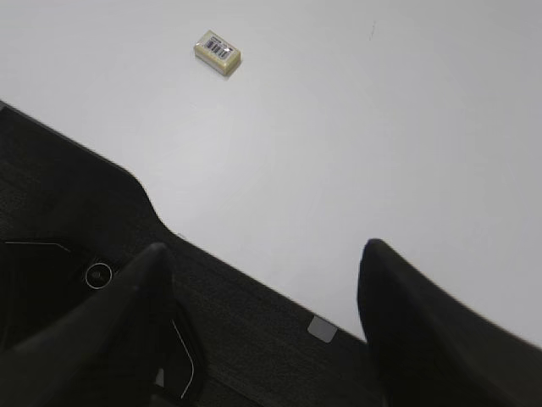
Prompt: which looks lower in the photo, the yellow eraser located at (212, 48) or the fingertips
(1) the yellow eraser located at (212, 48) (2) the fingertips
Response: (2)

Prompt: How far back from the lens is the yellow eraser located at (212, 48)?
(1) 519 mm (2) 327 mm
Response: (2)

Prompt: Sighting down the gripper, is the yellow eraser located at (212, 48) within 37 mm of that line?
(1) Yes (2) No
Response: (2)

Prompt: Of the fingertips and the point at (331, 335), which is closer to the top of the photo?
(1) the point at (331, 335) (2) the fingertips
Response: (2)

